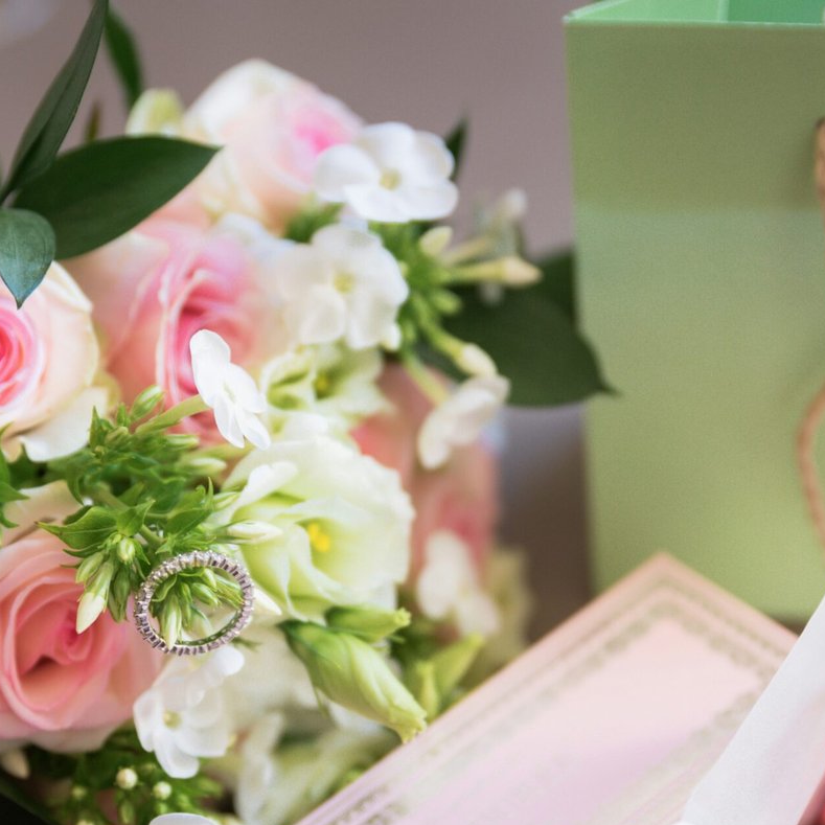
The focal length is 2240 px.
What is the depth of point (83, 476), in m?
0.410
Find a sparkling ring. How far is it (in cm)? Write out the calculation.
Location: (176, 569)
Endpoints: (136, 624), (251, 579)
Size in pixels = sqrt((251 - 136)^2 + (624 - 579)^2) = 123 px
True size ≈ 2.2 cm
Distance from the camera = focal length * true size / size in pixels = 2240 * 2.2 / 123 = 40.1 cm
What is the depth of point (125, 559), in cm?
39.0
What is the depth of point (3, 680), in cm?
40.2
